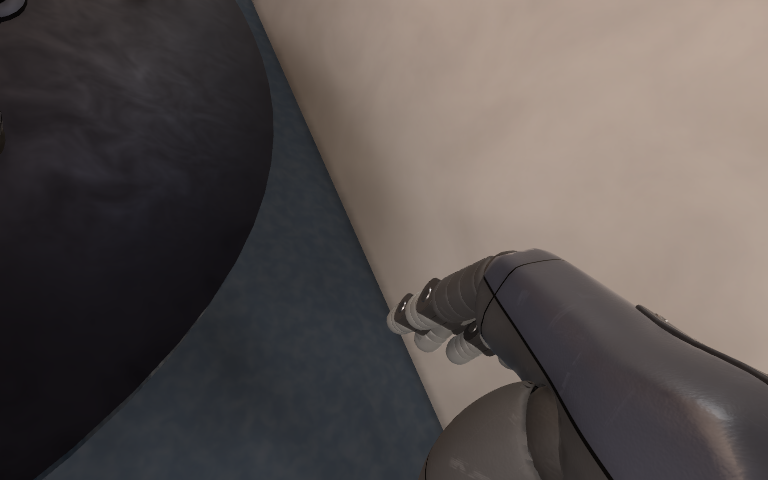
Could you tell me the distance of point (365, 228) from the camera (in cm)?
177.5

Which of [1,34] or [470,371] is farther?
[470,371]

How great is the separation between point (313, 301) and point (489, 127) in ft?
2.578

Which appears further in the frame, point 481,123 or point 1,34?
point 481,123

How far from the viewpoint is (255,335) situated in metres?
1.365

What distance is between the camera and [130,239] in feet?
1.617

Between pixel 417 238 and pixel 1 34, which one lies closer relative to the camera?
pixel 1 34

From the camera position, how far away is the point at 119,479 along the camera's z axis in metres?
1.013

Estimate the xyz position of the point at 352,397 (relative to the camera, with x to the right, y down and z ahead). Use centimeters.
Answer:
(-9.8, 48.8, 142.7)

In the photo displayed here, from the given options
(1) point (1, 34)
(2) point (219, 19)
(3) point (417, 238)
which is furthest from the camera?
(3) point (417, 238)

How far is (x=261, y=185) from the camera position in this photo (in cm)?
64.3

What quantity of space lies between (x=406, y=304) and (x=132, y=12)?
0.712 meters

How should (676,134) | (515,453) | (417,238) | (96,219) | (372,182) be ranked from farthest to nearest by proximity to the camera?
(372,182)
(417,238)
(676,134)
(96,219)
(515,453)

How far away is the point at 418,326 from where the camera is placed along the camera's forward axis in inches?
7.67

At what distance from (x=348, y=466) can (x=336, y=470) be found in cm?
4.0

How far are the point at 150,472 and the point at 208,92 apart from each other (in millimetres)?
878

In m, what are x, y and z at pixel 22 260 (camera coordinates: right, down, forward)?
(-0.335, 0.019, 0.427)

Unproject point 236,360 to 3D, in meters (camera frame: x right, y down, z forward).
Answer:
(-0.414, 0.338, 1.295)

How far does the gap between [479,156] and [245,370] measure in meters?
0.907

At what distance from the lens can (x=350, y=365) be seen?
1485mm

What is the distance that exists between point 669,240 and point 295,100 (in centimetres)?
161.3

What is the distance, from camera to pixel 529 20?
1199mm

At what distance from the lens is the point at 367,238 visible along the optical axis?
5.809 feet
